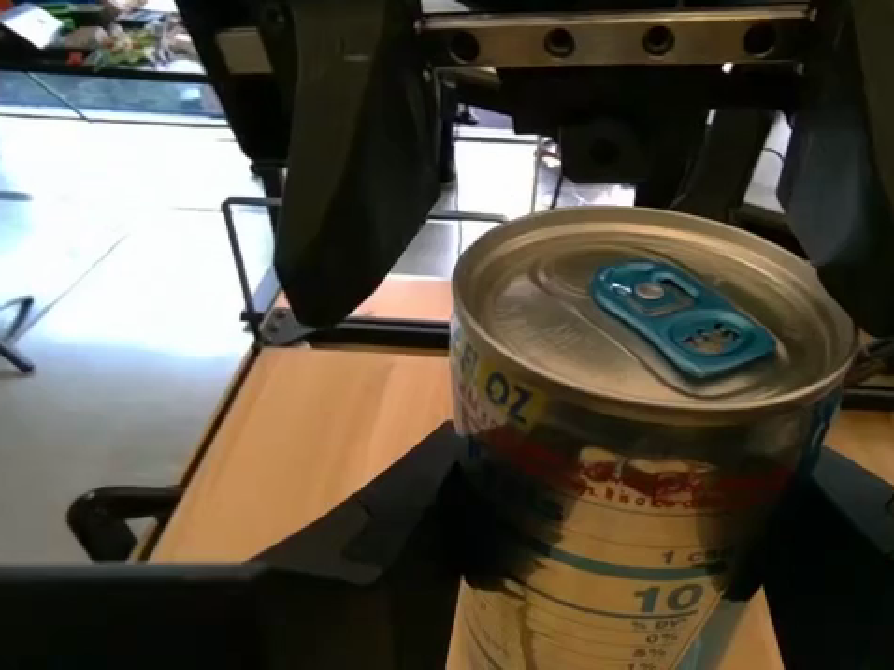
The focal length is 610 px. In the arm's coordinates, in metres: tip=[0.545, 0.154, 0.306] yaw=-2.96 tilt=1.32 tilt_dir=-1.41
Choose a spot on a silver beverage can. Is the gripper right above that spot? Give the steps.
Silver beverage can: at (655, 371)
Spot straight below the gripper: (587, 444)
Offset right in the image ≈ 0.004 m
Offset up in the image ≈ -0.019 m (as if seen from straight overhead; perspective puts the point's pixel above the landing spot)
Image right, in the arm's axes = (cos(yaw), sin(yaw)) = (cos(-2.96), sin(-2.96)) = (-0.984, -0.181)
Image up, in the arm's axes = (-sin(yaw), cos(yaw)) = (0.181, -0.984)
Move = offset right × image right + offset up × image up = 0.004 × (-0.984, -0.181) + (-0.019) × (0.181, -0.984) = (-0.007, 0.018) m
New position = tip + move = (0.545, 0.154) + (-0.007, 0.018) = (0.538, 0.172) m
Length of the move = √((-0.007)² + 0.018²) = 0.019 m
Lined up (within 0.02 m)? 0.019 < 0.02, so yes
